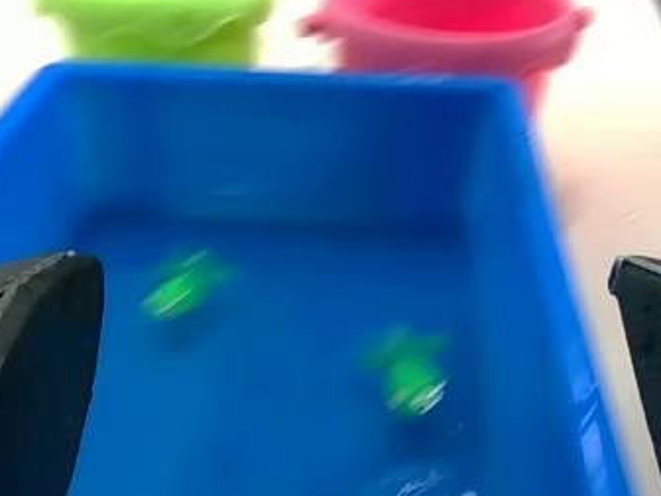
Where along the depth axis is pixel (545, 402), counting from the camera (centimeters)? 19.1 centimeters
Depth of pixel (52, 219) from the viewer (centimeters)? 30.6 centimeters
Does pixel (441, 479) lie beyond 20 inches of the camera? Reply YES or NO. NO
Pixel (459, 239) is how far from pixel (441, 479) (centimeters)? 12.5 centimeters
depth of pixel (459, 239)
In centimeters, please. 32.7 centimeters
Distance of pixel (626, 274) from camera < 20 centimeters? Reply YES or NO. YES
